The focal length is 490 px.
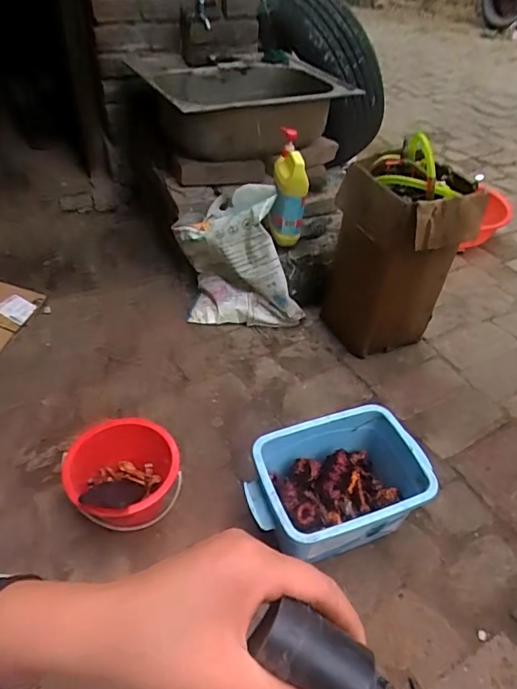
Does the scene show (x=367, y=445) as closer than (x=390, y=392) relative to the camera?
Yes

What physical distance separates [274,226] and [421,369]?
494 millimetres

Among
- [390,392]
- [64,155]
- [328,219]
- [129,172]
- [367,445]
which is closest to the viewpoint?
[367,445]

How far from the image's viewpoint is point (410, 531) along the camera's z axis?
2.872 feet

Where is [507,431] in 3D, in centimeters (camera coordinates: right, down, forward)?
(53.5, 18.8, 105.8)

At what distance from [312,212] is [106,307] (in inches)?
24.53

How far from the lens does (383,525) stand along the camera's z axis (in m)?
0.824

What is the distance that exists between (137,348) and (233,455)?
384 mm

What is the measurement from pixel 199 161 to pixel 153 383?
574 millimetres

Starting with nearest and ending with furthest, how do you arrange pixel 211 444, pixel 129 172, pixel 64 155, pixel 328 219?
pixel 211 444, pixel 328 219, pixel 129 172, pixel 64 155

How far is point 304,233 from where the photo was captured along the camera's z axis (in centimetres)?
128.8

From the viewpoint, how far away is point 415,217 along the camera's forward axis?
0.935 meters

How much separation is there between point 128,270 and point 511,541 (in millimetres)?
1170

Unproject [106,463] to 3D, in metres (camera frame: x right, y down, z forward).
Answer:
(-0.272, 0.214, 0.879)

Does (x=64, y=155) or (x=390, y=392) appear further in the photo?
(x=64, y=155)

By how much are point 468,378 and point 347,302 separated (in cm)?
33.9

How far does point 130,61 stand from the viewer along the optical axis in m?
1.274

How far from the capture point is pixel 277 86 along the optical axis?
122.1cm

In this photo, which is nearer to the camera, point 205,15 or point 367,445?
point 367,445

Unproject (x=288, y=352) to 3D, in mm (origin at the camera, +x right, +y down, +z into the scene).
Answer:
(75, 21, 1225)

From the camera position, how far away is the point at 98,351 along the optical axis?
1.206 m

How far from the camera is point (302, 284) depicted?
1.277 metres

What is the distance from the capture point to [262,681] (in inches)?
8.59
